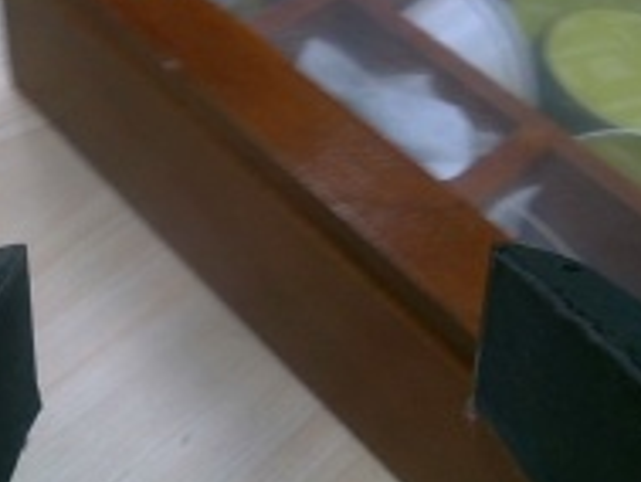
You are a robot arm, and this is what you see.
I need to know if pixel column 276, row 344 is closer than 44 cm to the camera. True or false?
true
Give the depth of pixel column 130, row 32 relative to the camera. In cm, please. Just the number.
16.9
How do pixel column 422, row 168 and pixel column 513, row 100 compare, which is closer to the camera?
pixel column 422, row 168
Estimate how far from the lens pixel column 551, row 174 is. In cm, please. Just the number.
18.2
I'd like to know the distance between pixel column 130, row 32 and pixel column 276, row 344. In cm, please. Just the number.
8.4
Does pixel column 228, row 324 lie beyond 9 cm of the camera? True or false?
true
